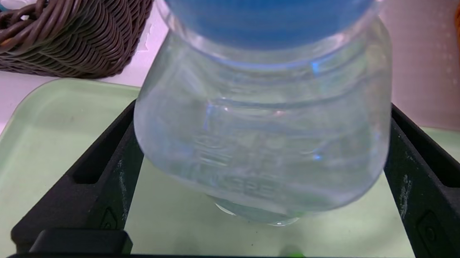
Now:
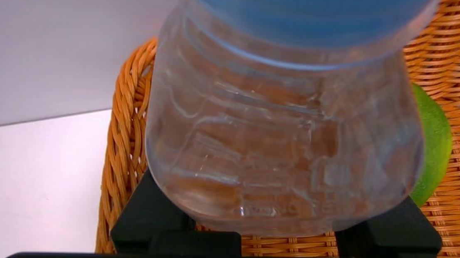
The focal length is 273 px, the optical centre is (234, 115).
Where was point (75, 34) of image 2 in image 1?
out of view
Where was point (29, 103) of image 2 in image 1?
out of view
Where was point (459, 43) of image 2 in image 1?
out of view
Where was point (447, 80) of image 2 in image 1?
out of view
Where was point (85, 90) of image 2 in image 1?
out of view
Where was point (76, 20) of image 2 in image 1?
out of view
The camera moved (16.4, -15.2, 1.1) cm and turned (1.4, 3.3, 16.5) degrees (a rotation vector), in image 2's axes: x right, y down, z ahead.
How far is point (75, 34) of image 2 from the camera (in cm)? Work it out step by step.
Match in image 1: out of view, so can't triangulate
Depth by eye ≈ 18.4 cm
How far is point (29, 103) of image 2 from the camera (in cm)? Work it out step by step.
Match in image 1: out of view, so can't triangulate
Depth by eye ≈ 24.9 cm
